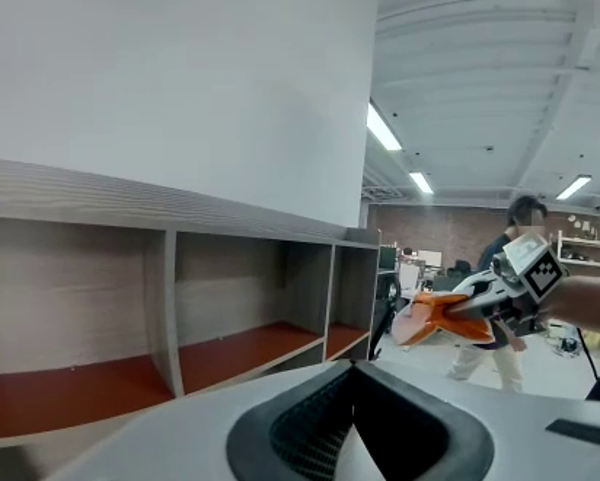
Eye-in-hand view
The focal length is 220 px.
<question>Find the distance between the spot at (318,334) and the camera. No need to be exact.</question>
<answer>470 mm.</answer>
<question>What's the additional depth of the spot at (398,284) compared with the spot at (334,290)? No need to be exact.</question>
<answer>348 mm.</answer>
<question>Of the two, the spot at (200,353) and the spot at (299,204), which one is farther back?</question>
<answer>The spot at (299,204).</answer>
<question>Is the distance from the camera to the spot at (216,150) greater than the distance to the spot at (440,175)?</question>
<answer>No.</answer>
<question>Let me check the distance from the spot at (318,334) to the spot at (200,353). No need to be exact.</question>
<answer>246 mm.</answer>
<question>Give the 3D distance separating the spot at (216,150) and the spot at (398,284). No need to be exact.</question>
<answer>1041 mm.</answer>
